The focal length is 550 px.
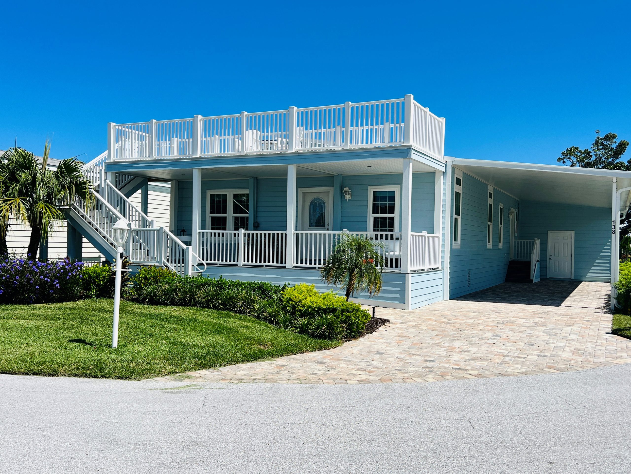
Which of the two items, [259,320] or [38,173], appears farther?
[38,173]

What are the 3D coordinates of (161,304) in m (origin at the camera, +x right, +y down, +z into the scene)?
(-3.50, 1.53, 12.44)

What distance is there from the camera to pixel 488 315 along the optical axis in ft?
40.1

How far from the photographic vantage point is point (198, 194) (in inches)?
596

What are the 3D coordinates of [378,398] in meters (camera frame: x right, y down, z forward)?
(0.66, 1.69, 5.73)

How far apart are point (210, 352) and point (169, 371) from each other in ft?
3.04

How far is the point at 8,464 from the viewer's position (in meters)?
3.74

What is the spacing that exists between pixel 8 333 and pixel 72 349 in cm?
176

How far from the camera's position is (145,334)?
348 inches

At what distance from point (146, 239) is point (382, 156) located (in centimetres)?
685

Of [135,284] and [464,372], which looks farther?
[135,284]

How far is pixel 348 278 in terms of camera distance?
424 inches

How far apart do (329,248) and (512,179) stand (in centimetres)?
657

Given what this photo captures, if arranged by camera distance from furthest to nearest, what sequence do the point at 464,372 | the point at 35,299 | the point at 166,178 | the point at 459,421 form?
the point at 166,178, the point at 35,299, the point at 464,372, the point at 459,421

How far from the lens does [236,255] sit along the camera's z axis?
54.1 ft

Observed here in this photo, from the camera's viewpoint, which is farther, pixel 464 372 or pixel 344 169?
pixel 344 169

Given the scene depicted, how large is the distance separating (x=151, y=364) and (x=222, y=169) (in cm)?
901

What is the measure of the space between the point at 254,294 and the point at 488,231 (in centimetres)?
1096

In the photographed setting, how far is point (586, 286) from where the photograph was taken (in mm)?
20281

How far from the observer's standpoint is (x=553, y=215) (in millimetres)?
23297

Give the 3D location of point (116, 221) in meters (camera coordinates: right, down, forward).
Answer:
(-5.66, -0.44, 15.53)

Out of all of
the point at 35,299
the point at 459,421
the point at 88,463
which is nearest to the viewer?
the point at 88,463

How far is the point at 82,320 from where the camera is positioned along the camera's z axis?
33.0 ft
